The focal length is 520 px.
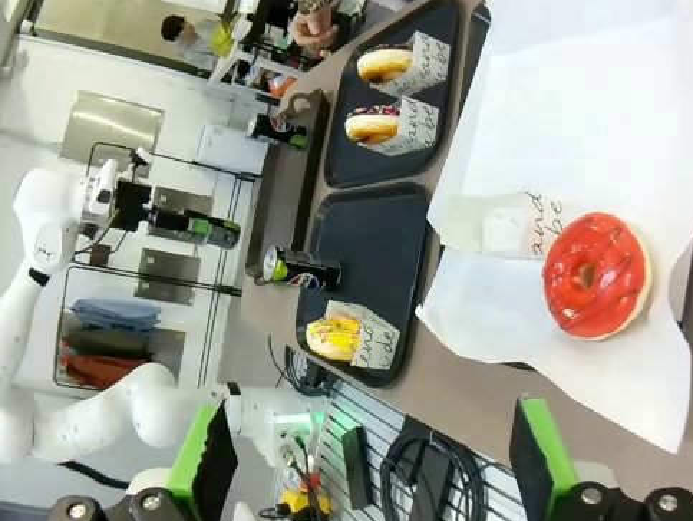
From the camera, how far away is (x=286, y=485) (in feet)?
3.127

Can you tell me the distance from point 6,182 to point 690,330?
13.218ft

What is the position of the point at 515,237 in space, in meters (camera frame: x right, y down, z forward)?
(0.126, -0.017, 0.377)

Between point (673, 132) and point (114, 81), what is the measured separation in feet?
12.834

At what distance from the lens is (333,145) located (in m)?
0.797

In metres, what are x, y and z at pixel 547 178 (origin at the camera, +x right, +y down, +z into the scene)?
(0.175, -0.072, 0.430)

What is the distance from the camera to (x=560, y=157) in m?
0.418

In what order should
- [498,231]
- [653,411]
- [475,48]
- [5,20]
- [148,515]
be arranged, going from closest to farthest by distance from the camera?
[148,515]
[653,411]
[498,231]
[475,48]
[5,20]

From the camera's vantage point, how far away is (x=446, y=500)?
0.649 meters

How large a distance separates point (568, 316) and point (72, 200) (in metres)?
0.727

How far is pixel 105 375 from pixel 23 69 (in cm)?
235.8

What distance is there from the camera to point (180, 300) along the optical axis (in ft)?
11.681

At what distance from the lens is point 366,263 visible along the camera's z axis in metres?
0.666

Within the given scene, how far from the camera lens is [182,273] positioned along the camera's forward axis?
355.9 cm

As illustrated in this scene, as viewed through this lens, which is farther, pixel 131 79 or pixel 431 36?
pixel 131 79

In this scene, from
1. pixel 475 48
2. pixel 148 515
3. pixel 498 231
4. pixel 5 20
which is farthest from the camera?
pixel 5 20

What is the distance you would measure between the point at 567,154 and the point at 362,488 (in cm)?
63.3

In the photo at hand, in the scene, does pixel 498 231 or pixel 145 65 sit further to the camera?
pixel 145 65

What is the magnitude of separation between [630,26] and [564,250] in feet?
0.673

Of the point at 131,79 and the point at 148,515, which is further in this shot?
the point at 131,79

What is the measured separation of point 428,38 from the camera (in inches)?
22.74

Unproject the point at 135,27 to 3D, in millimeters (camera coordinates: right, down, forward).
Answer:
(-1600, -1768, 3494)

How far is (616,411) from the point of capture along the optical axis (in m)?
0.331
